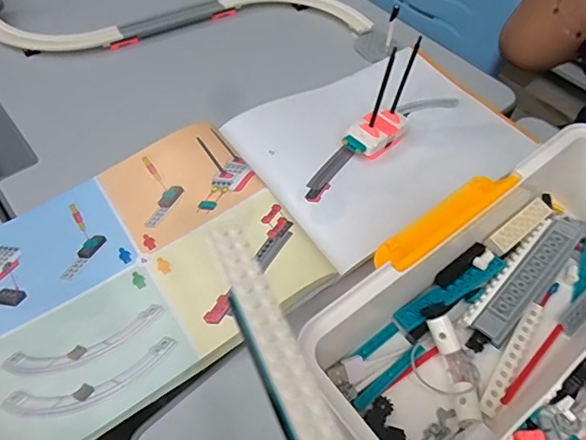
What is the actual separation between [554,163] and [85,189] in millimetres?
387

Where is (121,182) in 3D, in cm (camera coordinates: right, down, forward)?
(-14.4, -3.1, 39.6)

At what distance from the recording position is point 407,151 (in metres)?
0.448

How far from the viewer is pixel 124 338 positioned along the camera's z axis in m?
0.330

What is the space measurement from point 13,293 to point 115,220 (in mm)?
88

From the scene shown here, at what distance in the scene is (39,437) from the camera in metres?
0.292

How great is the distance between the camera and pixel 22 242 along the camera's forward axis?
36.6 cm

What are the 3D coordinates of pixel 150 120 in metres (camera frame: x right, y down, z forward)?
(-0.182, -0.127, 0.604)

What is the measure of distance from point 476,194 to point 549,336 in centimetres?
11.6

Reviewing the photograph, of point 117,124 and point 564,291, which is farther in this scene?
point 117,124

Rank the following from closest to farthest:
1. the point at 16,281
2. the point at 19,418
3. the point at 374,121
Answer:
the point at 19,418
the point at 16,281
the point at 374,121

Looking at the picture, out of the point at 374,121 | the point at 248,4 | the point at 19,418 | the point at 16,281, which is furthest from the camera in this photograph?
the point at 248,4

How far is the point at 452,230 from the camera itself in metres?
0.318

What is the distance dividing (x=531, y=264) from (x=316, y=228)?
0.162 meters

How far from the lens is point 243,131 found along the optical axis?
0.443 metres

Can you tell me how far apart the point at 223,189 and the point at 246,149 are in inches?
2.10

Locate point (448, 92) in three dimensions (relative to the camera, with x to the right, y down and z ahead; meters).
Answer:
(0.163, -0.135, 0.504)

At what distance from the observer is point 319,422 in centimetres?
17.5

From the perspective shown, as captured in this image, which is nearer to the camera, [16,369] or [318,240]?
[16,369]

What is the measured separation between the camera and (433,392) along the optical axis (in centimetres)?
31.8

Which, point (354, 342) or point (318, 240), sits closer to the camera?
point (354, 342)

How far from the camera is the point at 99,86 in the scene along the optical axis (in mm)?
549

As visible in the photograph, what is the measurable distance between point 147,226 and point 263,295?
204 millimetres
